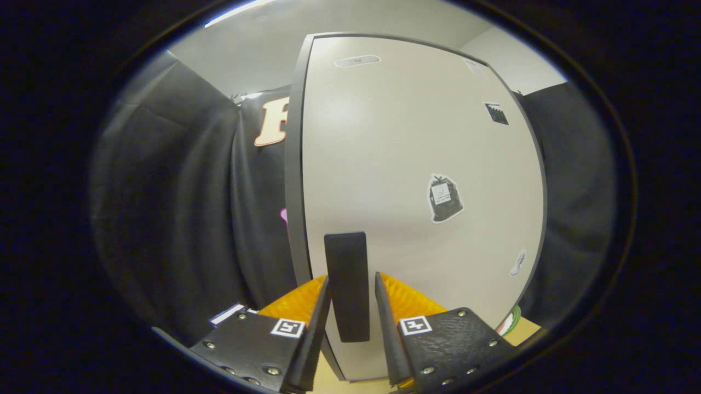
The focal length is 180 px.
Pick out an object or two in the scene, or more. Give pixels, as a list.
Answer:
- dark upright handle (346,284)
- shoe cabinet door (416,180)

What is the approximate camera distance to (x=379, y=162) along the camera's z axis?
15.9 centimetres

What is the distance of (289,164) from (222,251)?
2.317 ft

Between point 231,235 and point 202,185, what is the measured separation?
0.283 m

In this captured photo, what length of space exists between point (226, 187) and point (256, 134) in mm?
309

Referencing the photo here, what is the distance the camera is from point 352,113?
0.156 metres

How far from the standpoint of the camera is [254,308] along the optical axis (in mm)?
643

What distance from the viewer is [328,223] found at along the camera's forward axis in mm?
153

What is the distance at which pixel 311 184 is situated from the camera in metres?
0.154

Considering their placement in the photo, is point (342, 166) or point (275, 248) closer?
point (342, 166)

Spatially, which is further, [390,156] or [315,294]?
[390,156]

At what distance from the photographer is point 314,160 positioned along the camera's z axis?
154mm

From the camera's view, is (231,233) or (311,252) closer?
(311,252)

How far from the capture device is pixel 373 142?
15.8 centimetres

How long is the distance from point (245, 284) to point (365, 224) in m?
0.827

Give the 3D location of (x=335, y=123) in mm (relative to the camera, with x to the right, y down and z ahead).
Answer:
(-18, -87, 154)

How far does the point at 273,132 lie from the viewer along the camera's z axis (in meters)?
0.672

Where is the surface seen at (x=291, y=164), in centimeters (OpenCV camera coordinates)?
(-5.9, -4.2, 15.6)
